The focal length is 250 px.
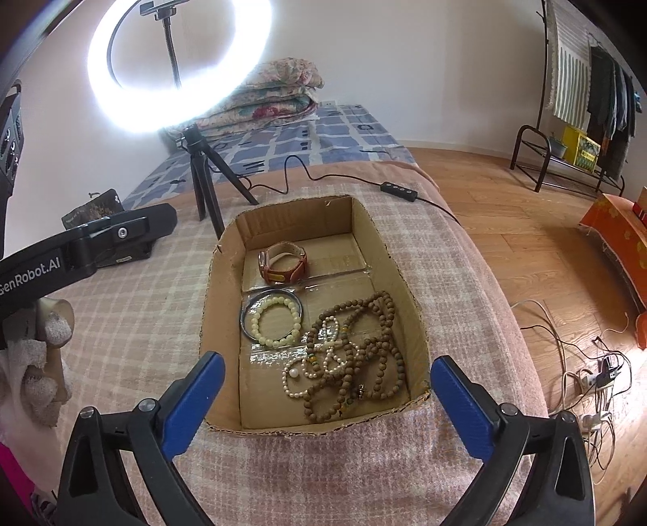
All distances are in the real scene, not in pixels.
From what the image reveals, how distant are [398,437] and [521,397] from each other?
137 millimetres

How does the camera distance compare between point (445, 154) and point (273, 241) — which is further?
point (445, 154)

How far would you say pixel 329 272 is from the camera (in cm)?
29.9

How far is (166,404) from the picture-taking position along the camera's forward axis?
0.212 ft

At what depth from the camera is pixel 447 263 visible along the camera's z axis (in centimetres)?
29.7

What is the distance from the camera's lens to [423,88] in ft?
3.731

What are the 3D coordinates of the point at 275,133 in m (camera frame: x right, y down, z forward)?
(-0.198, -0.580, 0.843)

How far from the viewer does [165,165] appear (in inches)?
33.47

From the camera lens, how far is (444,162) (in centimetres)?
128.2

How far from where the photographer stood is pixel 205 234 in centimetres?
39.5

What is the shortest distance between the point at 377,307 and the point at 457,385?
0.167 m

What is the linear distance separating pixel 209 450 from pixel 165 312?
19.4cm

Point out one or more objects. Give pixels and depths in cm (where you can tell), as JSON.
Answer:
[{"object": "white pearl string", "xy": [307, 370]}, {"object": "brown-strap watch", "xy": [283, 263]}, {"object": "pale bead bracelet", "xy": [276, 320]}, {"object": "wooden floor", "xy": [526, 243], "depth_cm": 77.9}, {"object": "shallow cardboard box", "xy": [225, 259], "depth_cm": 27.4}, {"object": "black tripod", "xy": [202, 178], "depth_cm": 31.8}]

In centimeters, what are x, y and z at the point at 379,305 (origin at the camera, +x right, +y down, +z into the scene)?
(5.5, 2.5, 25.2)

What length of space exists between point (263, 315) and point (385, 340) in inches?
5.26

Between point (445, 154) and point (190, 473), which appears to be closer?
point (190, 473)

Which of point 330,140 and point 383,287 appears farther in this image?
point 330,140

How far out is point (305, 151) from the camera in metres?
0.659
